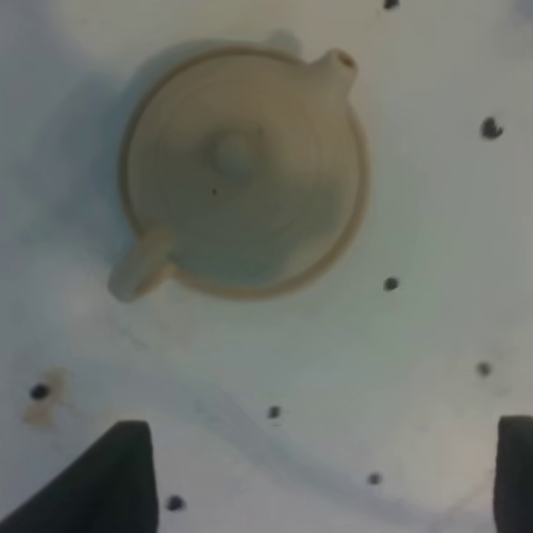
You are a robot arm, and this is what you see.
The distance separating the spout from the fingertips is 20.2 centimetres.
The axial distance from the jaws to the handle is 15.5 centimetres.
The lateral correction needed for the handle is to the left.
